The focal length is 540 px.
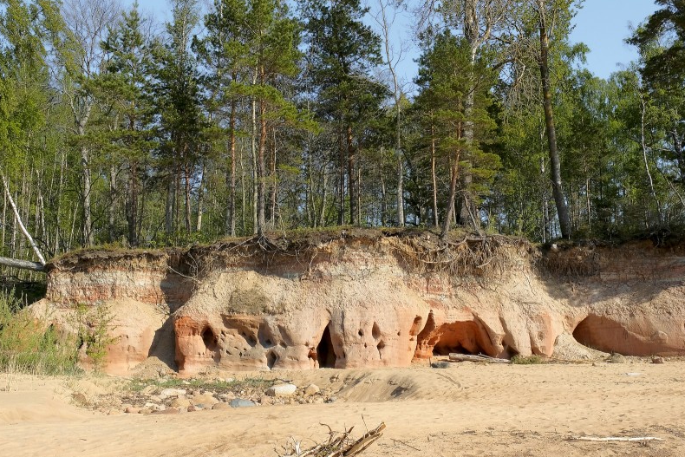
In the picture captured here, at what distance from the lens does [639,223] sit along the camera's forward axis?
25.6m

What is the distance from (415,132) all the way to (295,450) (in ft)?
55.3

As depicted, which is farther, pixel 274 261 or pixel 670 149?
pixel 670 149

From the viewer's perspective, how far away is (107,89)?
67.5ft

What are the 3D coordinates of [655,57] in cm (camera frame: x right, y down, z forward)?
(969, -529, 1708)

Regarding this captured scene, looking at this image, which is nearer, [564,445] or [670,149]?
[564,445]

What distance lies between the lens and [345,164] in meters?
25.4

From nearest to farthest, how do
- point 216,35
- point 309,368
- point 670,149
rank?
point 309,368 → point 216,35 → point 670,149

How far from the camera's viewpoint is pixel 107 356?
1563 centimetres

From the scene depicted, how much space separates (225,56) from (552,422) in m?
18.7

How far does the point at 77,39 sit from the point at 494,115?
59.2ft

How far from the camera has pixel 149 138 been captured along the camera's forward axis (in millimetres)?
21601

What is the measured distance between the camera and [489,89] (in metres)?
17.7

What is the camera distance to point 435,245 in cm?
1689

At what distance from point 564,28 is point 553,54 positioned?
3.21ft

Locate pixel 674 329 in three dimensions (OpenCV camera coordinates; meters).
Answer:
(9.47, 2.90, 15.49)

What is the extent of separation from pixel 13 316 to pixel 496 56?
17005mm

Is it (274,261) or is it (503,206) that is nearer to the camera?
(274,261)

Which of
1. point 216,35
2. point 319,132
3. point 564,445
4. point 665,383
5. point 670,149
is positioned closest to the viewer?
point 564,445

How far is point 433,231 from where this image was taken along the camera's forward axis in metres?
17.2

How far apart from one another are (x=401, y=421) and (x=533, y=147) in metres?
21.3

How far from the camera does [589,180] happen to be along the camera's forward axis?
2889 cm

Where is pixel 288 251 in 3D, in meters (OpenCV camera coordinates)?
(-1.70, 0.74, 17.07)
